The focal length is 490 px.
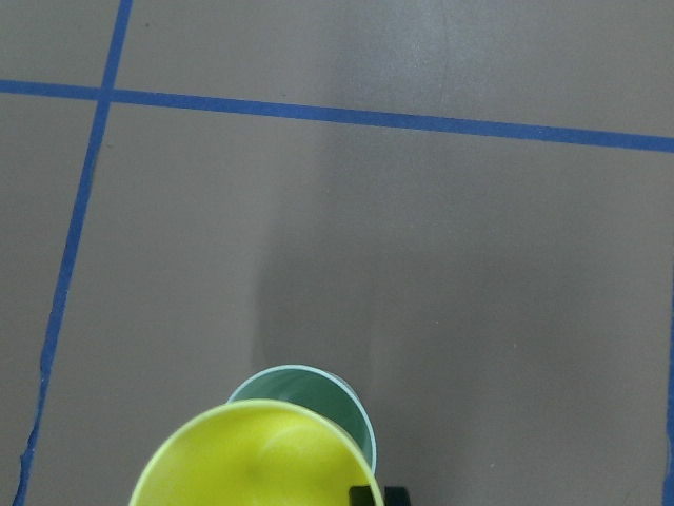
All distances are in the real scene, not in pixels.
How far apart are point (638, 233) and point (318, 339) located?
8.52 inches

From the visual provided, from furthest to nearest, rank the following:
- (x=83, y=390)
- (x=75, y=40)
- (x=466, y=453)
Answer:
(x=75, y=40) > (x=83, y=390) > (x=466, y=453)

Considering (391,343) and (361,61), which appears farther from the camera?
(361,61)

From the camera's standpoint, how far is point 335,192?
330 mm

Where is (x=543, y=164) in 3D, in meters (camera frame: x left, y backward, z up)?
(-0.137, -0.321, 0.057)

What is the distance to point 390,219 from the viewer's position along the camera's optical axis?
1.065 feet

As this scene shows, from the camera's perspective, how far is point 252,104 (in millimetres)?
343

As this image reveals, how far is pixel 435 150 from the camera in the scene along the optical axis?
1.078 ft

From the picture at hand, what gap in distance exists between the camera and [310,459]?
0.21 metres

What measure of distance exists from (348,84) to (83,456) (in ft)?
1.01

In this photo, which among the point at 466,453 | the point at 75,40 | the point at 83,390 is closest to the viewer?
the point at 466,453

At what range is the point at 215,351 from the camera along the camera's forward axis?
32.2 cm

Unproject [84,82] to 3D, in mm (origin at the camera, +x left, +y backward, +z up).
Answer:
(186, -358, 124)

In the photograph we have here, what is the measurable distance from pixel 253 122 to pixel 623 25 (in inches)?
10.30

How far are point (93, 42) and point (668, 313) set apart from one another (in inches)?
17.27

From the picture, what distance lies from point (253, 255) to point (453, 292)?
0.442 feet

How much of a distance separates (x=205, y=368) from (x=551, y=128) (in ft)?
0.92

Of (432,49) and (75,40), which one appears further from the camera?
(75,40)

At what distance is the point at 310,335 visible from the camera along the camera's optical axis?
318mm

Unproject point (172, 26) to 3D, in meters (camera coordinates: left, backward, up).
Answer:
(0.122, -0.358, 0.166)

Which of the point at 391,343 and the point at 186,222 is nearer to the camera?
the point at 391,343

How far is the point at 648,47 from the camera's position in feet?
1.06

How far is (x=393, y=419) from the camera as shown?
12.08 inches
